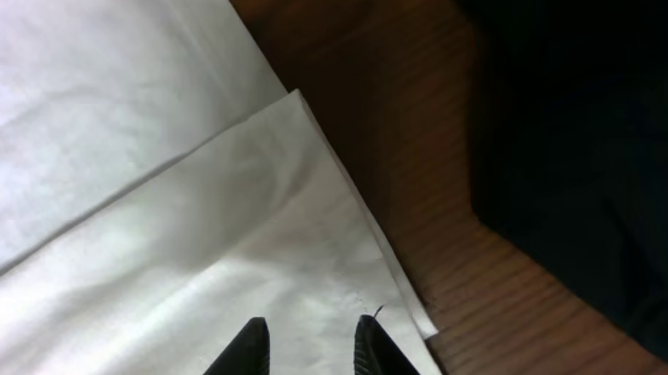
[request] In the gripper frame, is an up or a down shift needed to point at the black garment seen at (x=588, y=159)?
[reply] Up
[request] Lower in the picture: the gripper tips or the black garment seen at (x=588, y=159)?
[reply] The gripper tips
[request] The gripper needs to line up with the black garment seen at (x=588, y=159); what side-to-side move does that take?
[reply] 8 centimeters right
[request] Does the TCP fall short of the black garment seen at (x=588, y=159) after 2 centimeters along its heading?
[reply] Yes
